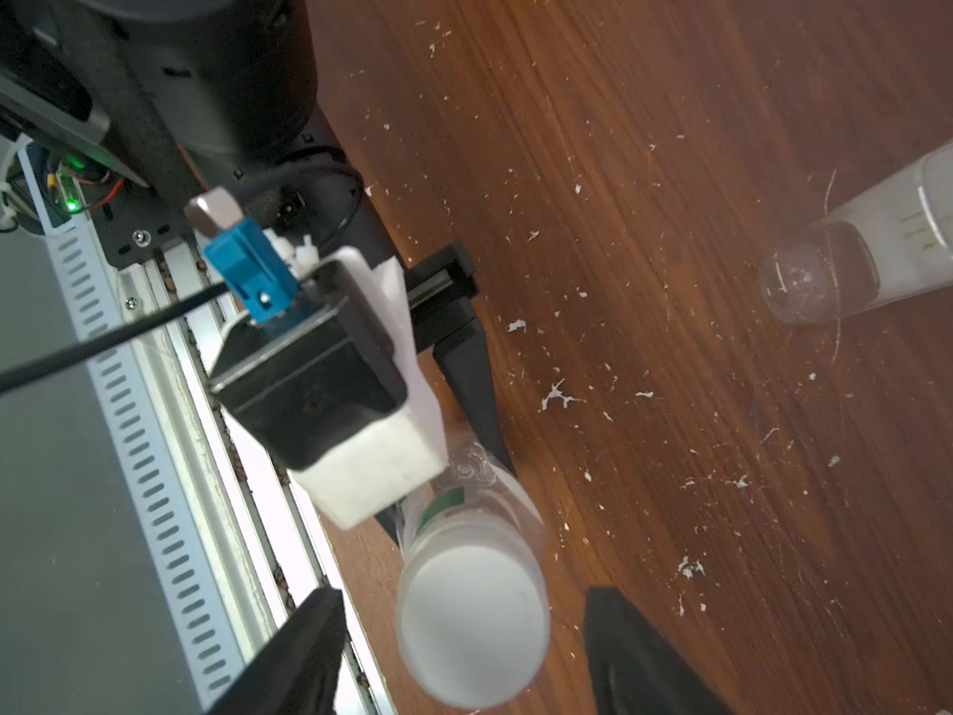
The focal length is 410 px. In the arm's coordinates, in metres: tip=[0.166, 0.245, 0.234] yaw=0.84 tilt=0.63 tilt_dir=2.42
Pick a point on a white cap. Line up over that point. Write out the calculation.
White cap: pixel (475, 636)
Going straight down, the gripper lands at: (449, 603)
Error right in the picture ≈ 0.007 m
Error up in the picture ≈ -0.007 m
Picture right, in the arm's axes = (cos(yaw), sin(yaw)) = (cos(0.84), sin(0.84)) = (0.667, 0.745)
Picture up, in the arm's axes = (-sin(yaw), cos(yaw)) = (-0.745, 0.667)
Move = error right × picture right + error up × picture up = 0.007 × (0.667, 0.745) + (-0.007) × (-0.745, 0.667) = (0.010, 0.001) m
New position = tip + move = (0.166, 0.245) + (0.010, 0.001) = (0.176, 0.246) m
Distance to move = √(0.010² + 0.001²) = 0.010 m
Lined up to begin with (within 0.02 m)? 0.010 < 0.02, so yes
